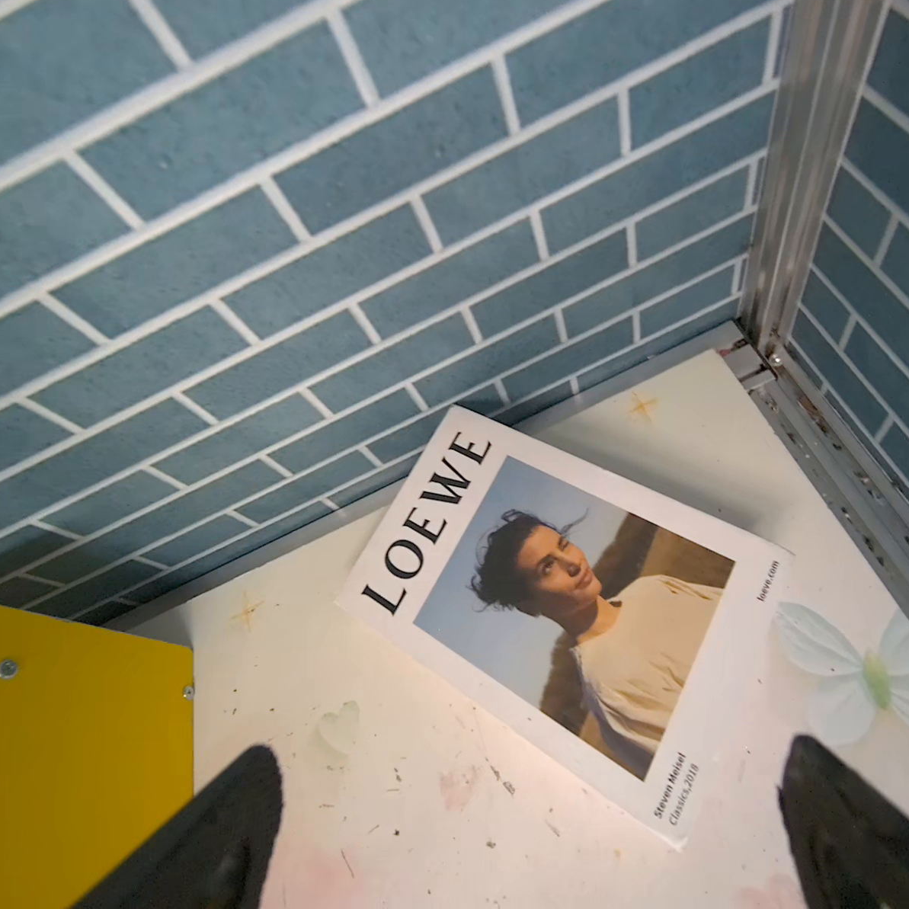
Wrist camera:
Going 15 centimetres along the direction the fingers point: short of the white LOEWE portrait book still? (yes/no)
Yes

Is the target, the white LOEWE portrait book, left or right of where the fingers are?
Right

